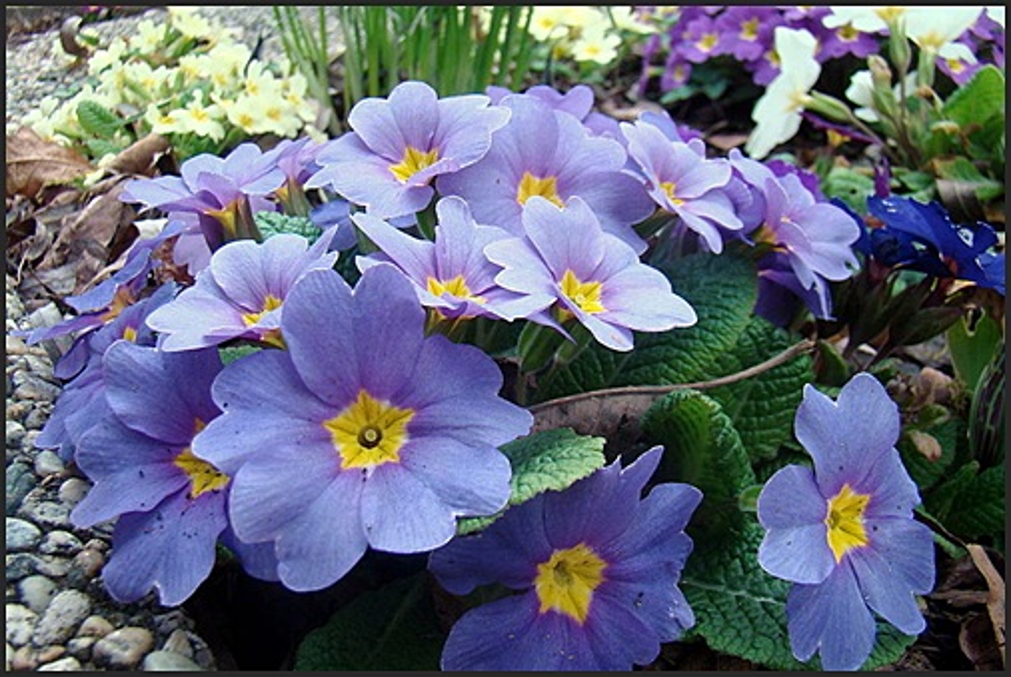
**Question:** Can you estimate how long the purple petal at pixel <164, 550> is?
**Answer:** 1.7 cm

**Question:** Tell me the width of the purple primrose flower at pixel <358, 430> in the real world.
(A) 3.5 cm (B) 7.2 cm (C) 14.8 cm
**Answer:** A

